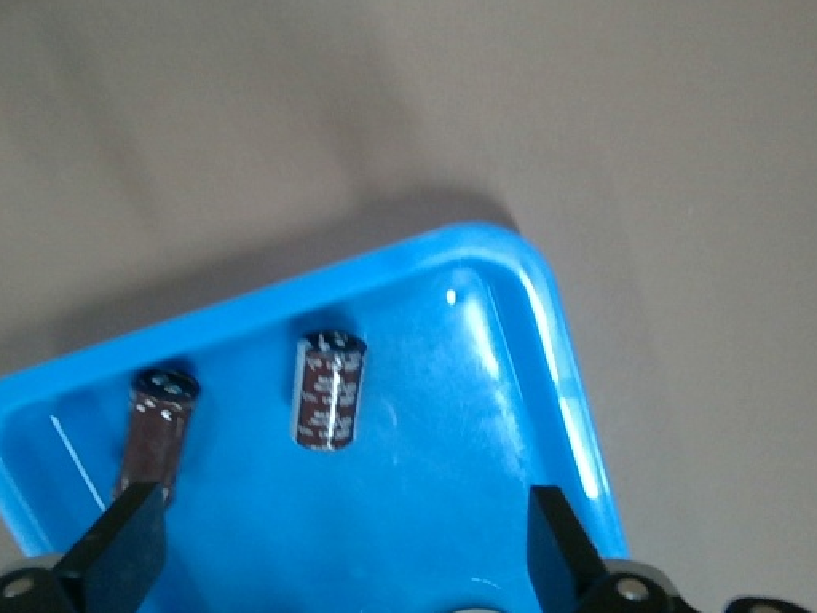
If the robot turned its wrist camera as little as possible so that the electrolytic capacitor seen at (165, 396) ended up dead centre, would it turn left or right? left
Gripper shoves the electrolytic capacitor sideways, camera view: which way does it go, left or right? left
